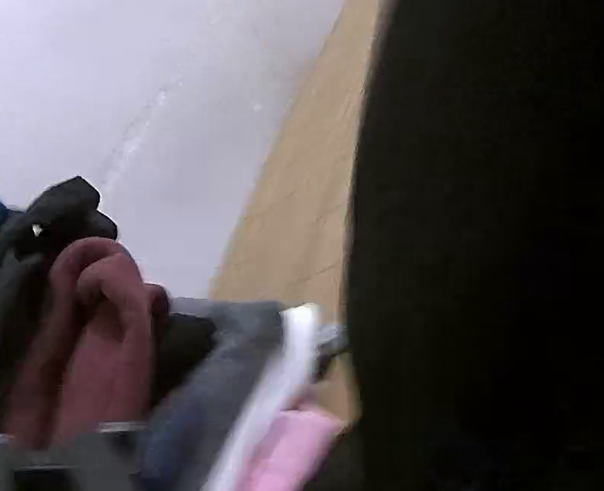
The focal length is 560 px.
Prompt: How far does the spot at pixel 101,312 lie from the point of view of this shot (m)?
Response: About 0.239 m.

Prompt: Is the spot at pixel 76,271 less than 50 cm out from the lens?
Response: Yes.

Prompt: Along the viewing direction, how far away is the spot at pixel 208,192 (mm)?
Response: Roughly 613 mm.

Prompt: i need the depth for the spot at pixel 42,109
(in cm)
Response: I'd estimate 53.4 cm.

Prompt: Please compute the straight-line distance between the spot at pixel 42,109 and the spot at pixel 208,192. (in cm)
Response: I get 20.3 cm.

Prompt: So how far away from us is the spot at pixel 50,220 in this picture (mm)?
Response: Around 260 mm.

